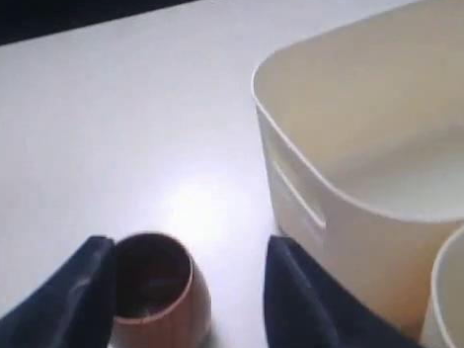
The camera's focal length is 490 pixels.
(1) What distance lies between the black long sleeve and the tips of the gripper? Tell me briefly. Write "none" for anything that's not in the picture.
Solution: none
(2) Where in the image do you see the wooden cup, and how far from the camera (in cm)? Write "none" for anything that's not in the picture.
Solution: (155,295), 35.7 cm
